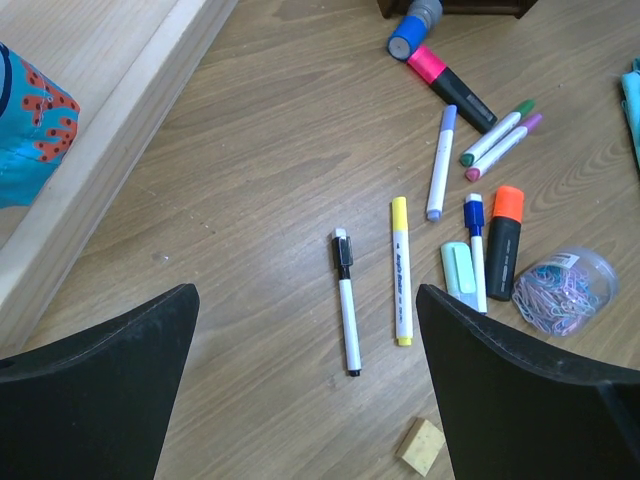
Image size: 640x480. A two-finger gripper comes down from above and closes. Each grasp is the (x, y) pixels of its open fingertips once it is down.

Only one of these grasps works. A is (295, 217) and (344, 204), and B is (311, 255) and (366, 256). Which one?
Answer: B

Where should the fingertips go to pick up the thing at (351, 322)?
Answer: [[325, 302], [363, 300]]

